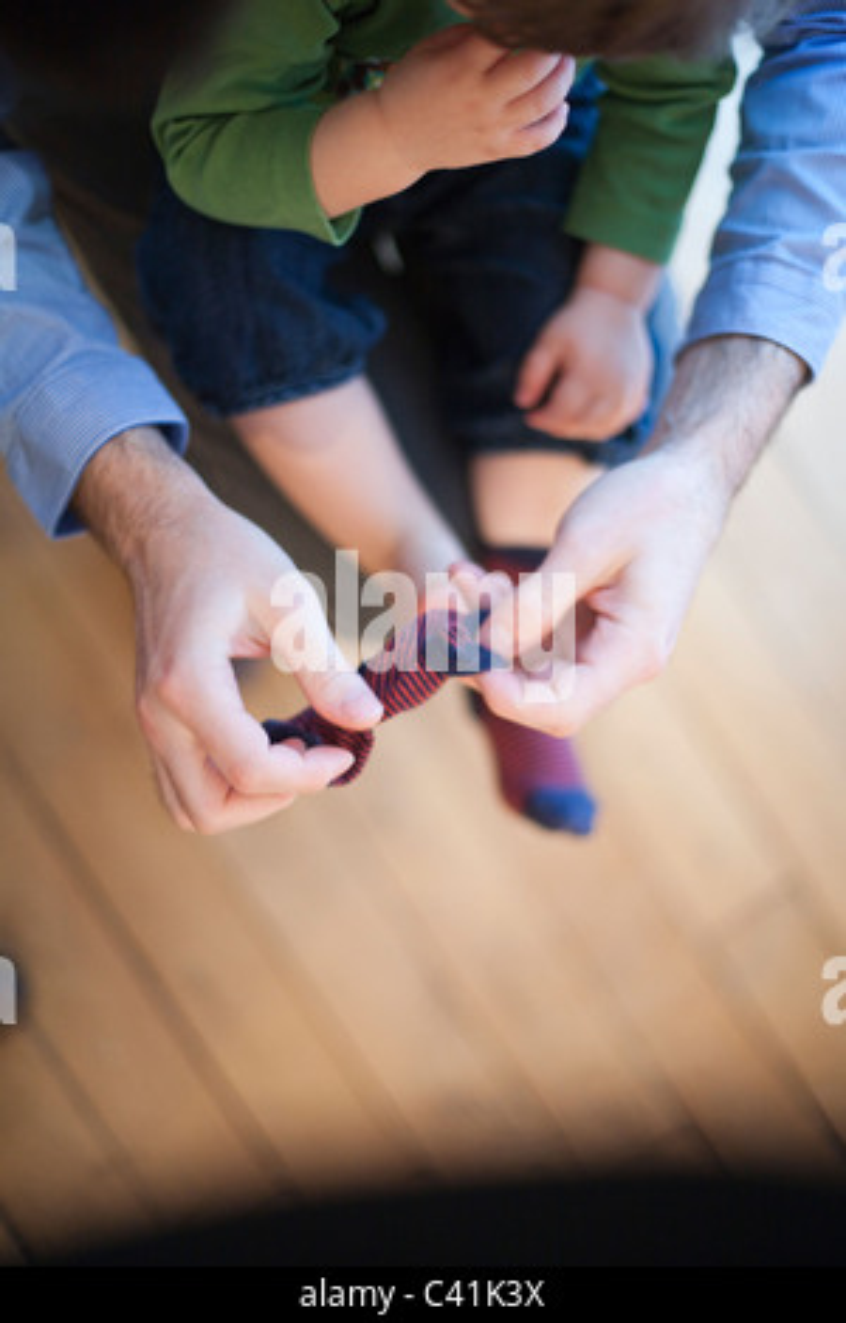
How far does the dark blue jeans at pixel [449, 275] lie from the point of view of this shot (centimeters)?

75.8 centimeters.

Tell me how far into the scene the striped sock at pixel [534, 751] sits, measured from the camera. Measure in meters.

0.879 meters.

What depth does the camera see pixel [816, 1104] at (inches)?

38.2 inches.

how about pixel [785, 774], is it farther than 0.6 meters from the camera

Yes.

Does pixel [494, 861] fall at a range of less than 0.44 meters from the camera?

No.

